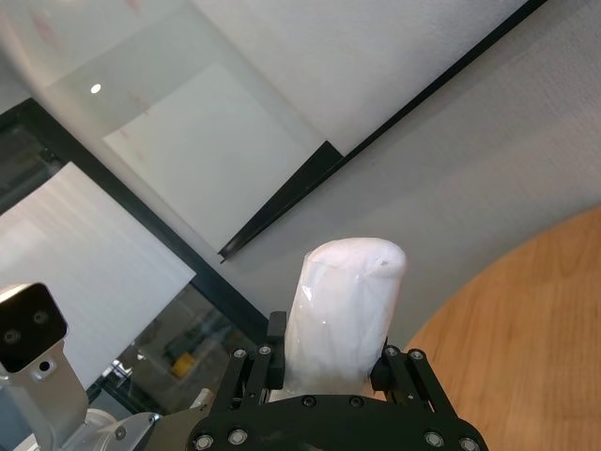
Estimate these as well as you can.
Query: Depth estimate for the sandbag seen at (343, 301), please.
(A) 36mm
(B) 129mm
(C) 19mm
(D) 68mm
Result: (B) 129mm
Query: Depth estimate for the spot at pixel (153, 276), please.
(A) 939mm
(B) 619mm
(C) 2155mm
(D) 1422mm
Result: (C) 2155mm
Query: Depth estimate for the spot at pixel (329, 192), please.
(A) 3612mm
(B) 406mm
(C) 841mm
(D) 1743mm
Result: (C) 841mm
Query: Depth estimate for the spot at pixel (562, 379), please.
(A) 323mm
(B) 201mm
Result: (A) 323mm
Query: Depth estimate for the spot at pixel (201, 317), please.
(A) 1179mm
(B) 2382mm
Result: (B) 2382mm
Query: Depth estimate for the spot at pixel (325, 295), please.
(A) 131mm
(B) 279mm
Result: (A) 131mm
